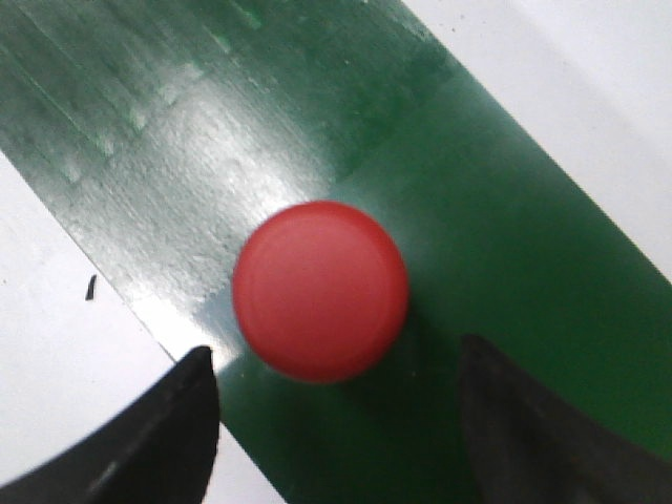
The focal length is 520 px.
The width across the red button works out to 4 centimetres.
From the viewpoint of this photo, the red button is 12 centimetres away.
